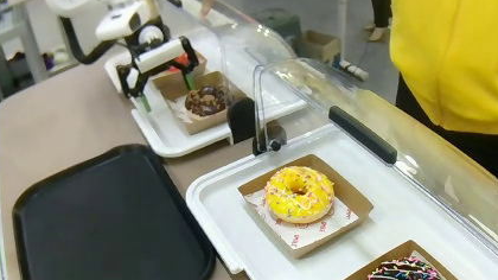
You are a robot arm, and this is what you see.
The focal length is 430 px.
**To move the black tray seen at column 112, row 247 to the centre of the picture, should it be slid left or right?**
Right.

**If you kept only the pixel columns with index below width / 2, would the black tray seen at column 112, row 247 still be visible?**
Yes.

